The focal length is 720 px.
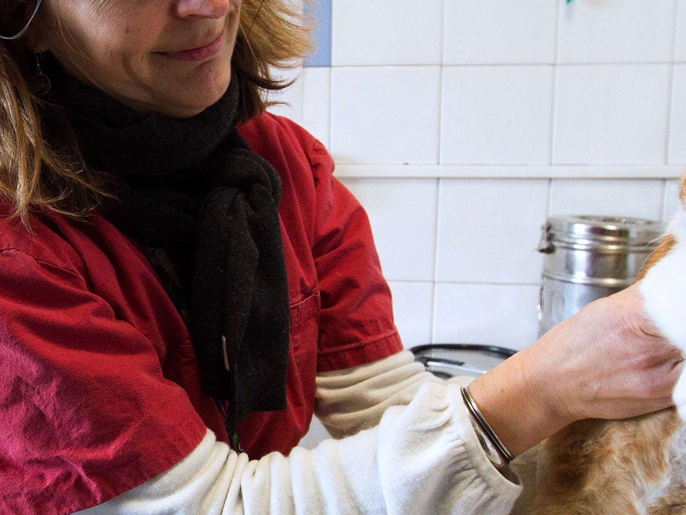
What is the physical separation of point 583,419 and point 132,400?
39 centimetres

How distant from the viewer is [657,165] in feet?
4.57

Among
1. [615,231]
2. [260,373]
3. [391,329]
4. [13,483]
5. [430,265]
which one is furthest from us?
[430,265]

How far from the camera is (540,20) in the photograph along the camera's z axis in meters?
1.36

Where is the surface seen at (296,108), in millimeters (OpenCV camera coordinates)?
(-96, -306, 1458)

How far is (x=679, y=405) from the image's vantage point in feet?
1.67

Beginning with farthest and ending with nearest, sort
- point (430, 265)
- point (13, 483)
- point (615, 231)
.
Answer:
point (430, 265) → point (615, 231) → point (13, 483)

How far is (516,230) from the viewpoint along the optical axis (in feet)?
4.77

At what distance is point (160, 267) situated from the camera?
72 cm

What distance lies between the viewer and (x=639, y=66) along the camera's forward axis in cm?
136

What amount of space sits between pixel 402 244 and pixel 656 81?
0.58 meters

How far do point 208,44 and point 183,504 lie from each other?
40 cm

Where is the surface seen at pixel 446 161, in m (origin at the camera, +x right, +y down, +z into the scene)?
(0.21, -0.20, 1.44)

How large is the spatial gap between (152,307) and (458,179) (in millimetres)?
879

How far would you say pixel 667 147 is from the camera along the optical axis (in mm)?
1384

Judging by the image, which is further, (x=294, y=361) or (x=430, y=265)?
(x=430, y=265)

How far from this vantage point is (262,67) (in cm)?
84

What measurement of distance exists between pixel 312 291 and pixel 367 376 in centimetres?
12

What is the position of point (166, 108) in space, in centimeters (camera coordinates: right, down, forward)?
(-17, -15, 70)

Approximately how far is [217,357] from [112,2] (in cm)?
34

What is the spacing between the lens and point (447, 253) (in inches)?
58.3

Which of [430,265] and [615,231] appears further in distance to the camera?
[430,265]

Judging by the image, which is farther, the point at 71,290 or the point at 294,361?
the point at 294,361
